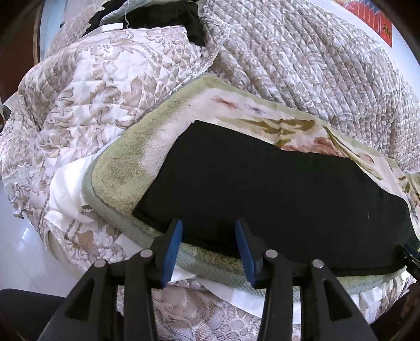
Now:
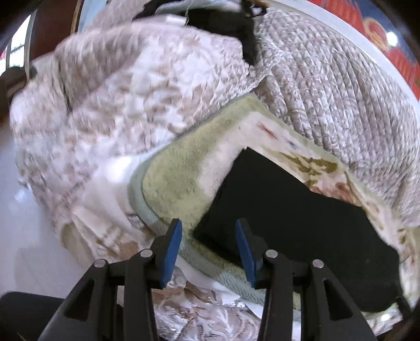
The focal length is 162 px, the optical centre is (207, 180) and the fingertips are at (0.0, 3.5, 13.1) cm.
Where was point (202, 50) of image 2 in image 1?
[135, 45]
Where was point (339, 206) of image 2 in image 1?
[321, 161]
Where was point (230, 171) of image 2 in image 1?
[172, 145]
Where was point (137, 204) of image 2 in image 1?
[89, 197]
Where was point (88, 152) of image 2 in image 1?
[54, 165]
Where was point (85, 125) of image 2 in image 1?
[48, 143]
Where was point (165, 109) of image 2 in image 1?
[109, 108]
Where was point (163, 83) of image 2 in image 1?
[101, 86]
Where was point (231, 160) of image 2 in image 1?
[177, 136]
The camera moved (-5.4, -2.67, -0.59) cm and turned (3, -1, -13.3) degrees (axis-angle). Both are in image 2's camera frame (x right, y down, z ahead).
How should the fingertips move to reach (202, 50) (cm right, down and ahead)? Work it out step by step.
Match in image 1: (135, 45)
Lens distortion: too large to triangulate
Estimated depth ≈ 19.6 cm
Right of the camera ≈ -0.8 cm
Down from the camera ≈ -20.8 cm
From the fingertips = (right, down, depth) - fingertips = (-0.8, -20.8, 19.6) - (0.0, 3.5, 13.1) = (-0.8, -24.3, 6.5) cm
Would the fingertips close on that exact spot? no
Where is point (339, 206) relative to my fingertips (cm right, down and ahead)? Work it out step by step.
Match in image 1: (321, 161)
Lens distortion: too large to triangulate
Estimated depth ≈ 22.4 cm
Right of the camera ≈ 24.5 cm
Down from the camera ≈ 4.7 cm
From the fingertips = (right, down, depth) - fingertips = (24.5, 4.7, 22.4) - (0.0, 3.5, 13.1) = (24.5, 1.2, 9.3) cm
Would the fingertips close on that exact spot? no
